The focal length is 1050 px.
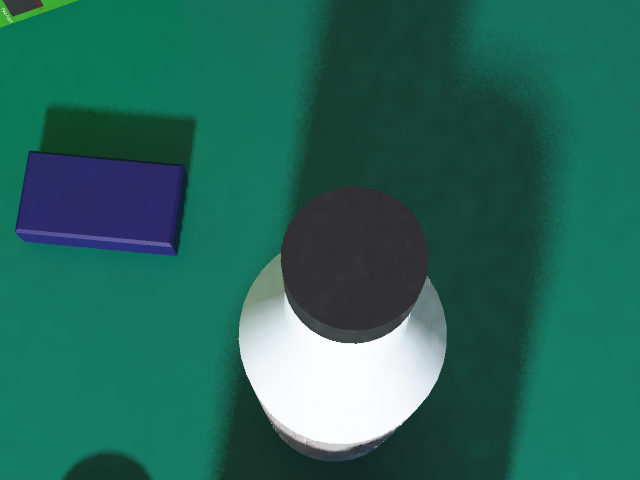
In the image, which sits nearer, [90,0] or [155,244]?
[155,244]

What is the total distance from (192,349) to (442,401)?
4.19 inches

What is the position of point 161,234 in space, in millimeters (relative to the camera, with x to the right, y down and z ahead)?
(-65, -2, 433)

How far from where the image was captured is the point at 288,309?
24.2 centimetres

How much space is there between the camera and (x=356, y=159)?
1.513 feet

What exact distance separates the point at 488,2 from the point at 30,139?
0.21m

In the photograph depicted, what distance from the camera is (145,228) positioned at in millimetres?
434

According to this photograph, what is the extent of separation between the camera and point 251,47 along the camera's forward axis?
0.47m

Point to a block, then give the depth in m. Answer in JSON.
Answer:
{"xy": [102, 203], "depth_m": 0.437}

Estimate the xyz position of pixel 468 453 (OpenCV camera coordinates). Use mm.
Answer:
(61, 87, 430)

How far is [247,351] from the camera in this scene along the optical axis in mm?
294

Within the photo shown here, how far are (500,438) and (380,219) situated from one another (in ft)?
0.79

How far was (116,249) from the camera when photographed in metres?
0.45

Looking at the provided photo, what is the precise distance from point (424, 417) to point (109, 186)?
0.532 feet

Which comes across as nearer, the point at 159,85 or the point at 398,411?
the point at 398,411

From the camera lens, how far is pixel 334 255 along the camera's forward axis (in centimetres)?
21.2

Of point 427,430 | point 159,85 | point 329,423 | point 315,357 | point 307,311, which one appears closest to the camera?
point 307,311

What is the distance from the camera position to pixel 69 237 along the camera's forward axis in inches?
17.09
